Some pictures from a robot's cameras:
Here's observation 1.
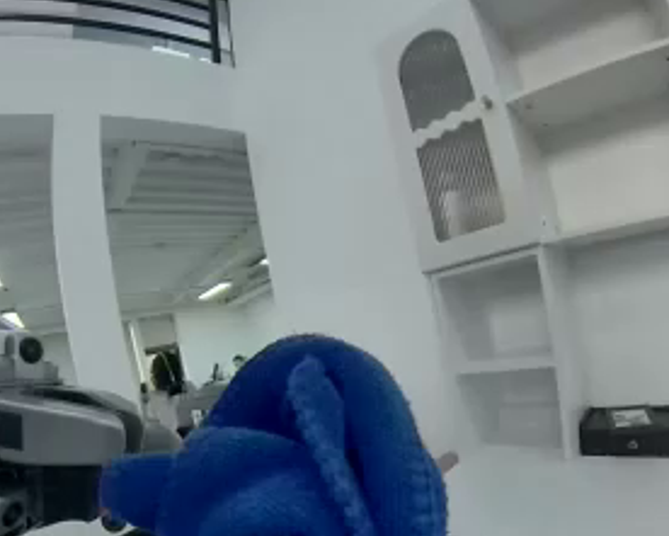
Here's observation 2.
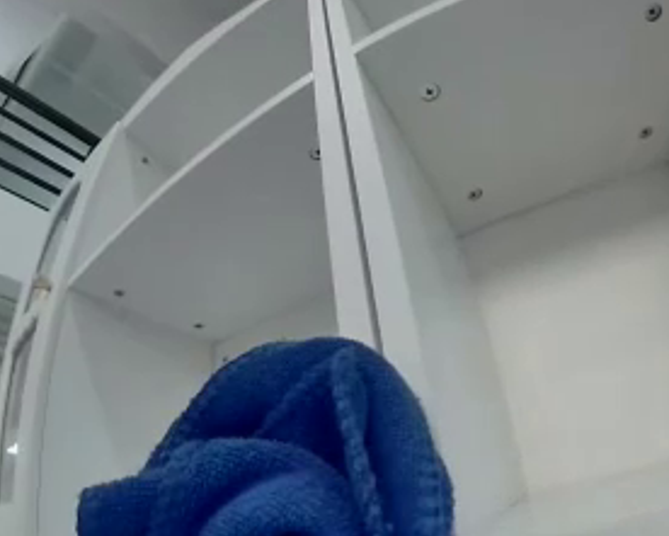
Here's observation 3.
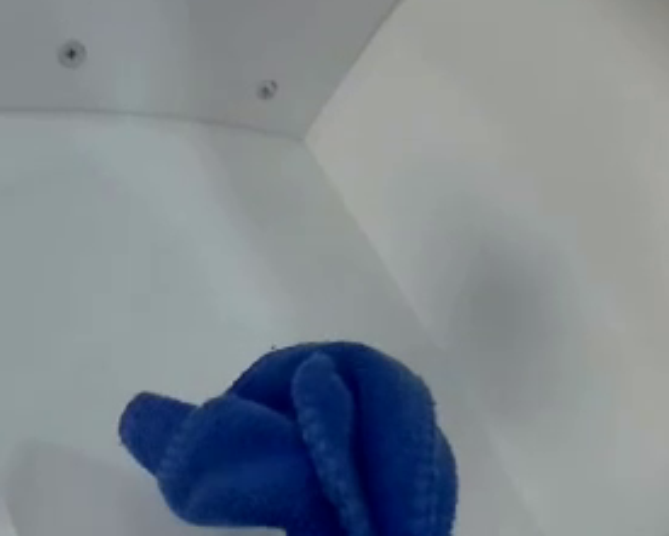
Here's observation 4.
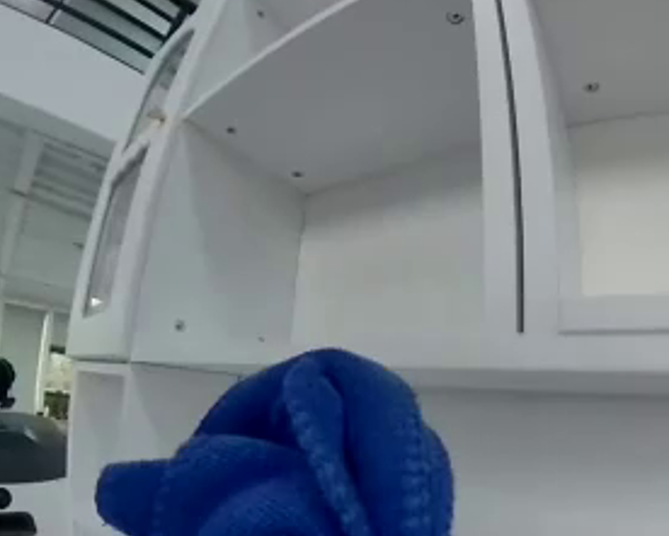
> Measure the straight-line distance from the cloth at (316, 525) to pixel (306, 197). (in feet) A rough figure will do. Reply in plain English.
It's about 2 feet.
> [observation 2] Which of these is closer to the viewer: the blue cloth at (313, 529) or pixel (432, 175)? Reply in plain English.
The blue cloth at (313, 529), by the look of it.
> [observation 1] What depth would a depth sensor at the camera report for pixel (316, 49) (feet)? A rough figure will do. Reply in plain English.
It's about 5 feet away.
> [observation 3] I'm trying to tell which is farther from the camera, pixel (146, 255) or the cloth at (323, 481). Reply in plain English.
Pixel (146, 255) is further.
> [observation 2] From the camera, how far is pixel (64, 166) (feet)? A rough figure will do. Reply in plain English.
It's roughly 7 feet from the lens.
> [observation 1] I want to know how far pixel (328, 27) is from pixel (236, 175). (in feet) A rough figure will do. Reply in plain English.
Roughly 4 feet.
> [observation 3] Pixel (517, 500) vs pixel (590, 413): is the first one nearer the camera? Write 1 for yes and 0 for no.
0
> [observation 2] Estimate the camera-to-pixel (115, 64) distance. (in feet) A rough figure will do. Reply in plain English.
Pixel (115, 64) sits about 9 feet away.
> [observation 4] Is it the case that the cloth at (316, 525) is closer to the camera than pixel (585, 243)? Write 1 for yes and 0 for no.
1
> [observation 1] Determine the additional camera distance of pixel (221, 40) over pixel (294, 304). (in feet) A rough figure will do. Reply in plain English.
It's 2 feet farther away.
